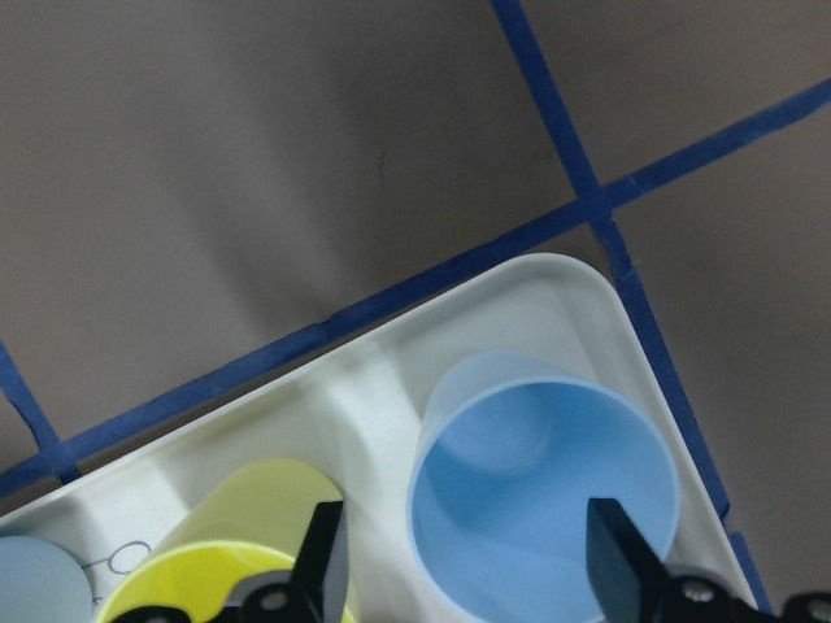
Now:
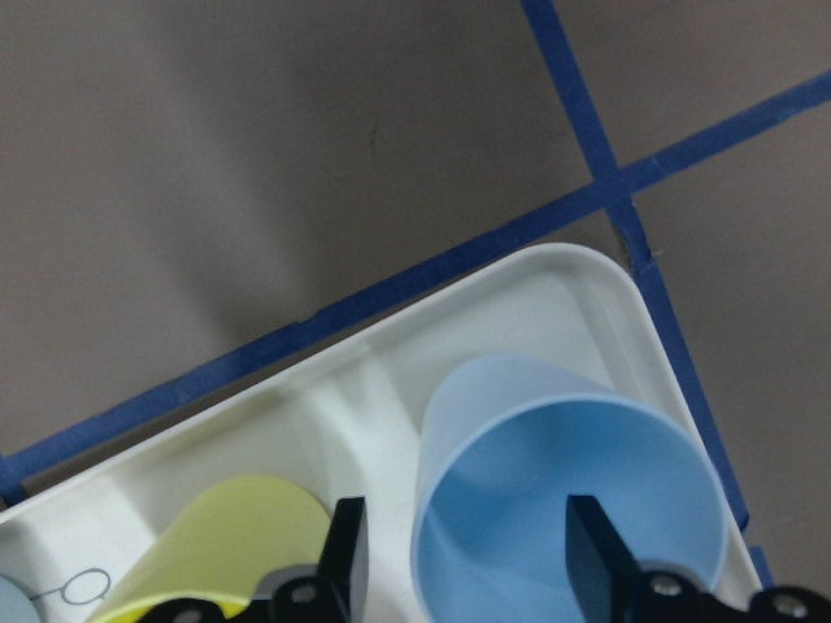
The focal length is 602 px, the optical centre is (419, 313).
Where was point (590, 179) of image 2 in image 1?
[574, 197]
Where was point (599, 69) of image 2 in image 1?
[580, 100]
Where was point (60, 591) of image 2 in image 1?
[107, 561]
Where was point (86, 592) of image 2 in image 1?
[129, 562]
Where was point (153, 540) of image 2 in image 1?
[189, 516]
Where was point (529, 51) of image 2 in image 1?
[517, 85]
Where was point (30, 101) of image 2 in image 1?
[90, 135]
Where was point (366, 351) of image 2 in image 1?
[375, 349]
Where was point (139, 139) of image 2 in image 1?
[181, 166]
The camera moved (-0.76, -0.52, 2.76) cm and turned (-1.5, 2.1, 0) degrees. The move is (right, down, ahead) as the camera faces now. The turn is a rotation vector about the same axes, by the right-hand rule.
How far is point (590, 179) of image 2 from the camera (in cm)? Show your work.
Match in image 1: (574, 197)
Lens distortion: small
Corrected for the turn = (574, 197) rotated by (1.5, -2.1, 0) degrees = (551, 182)
Disparity in x = 551 − 590 = -39 px
Pixels from centre = 551 − 419 = 132 px
Depth = (focal length × move right − pixels from centre × move ahead) ÷ disparity = (602 × (-0.76) − 132 × 2.76) ÷ (-39) = (-457.52 − 364.32) ÷ (-39) = -821.84 ÷ (-39) = 21.1 cm
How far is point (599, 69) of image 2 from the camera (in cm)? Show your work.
Match in image 1: (580, 100)
Lens distortion: small
Corrected for the turn = (580, 100) rotated by (1.5, -2.1, 0) degrees = (558, 84)
Disparity in x = 558 − 599 = -41 px
Pixels from centre = 558 − 419 = 139 px
Depth = (focal length × move right − pixels from centre × move ahead) ÷ disparity = (602 × (-0.76) − 139 × 2.76) ÷ (-41) = (-457.52 − 383.64) ÷ (-41) = -841.16 ÷ (-41) = 20.5 cm
